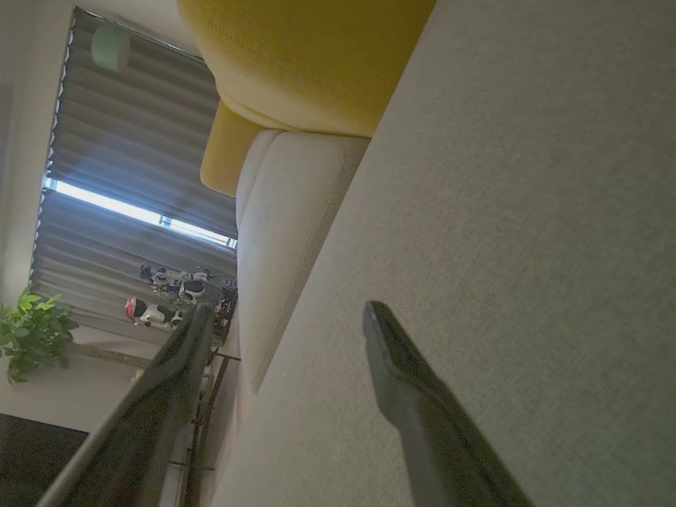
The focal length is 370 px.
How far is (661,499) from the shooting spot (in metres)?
0.117

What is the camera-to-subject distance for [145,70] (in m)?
3.286

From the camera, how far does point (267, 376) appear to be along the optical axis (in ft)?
1.639

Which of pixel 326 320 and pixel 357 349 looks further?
pixel 326 320

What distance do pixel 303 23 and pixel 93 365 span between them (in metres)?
3.970

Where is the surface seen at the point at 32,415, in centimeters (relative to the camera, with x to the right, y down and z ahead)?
(-244.5, 130.1, 255.2)

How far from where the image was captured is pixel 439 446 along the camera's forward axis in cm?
6.7

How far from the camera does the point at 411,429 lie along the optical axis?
0.075m

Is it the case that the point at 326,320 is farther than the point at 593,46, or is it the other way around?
the point at 326,320

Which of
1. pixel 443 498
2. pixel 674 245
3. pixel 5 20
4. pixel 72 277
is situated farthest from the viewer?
pixel 72 277

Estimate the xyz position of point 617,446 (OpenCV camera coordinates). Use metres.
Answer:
(0.094, 0.066, 0.132)

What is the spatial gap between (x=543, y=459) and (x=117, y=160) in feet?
13.413

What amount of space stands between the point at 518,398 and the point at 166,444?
0.150 m

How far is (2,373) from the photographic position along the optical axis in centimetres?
277.5

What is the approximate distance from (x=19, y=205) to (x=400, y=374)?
4.465 m

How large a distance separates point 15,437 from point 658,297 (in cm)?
349.5

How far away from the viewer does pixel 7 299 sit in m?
3.454

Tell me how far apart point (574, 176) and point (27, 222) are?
446.3cm

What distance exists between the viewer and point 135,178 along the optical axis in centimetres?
351.8

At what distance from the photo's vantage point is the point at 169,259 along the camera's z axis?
3.820 meters

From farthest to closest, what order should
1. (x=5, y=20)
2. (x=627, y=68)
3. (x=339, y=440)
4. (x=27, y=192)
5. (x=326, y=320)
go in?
(x=27, y=192) → (x=5, y=20) → (x=326, y=320) → (x=339, y=440) → (x=627, y=68)

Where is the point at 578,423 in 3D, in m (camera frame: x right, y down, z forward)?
(0.088, 0.063, 0.143)

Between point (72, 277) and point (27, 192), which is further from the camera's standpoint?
point (72, 277)
